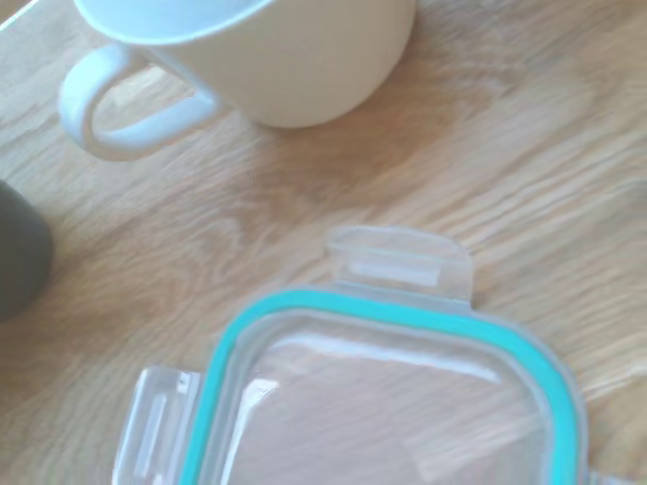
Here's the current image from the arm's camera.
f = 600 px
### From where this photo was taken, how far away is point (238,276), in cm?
approximately 23.8cm

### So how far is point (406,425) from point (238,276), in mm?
approximately 86mm

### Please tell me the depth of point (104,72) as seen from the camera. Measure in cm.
approximately 18.2cm

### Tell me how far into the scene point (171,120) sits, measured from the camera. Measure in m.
approximately 0.216m

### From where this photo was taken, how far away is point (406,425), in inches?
approximately 7.9in

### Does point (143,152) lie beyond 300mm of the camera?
no

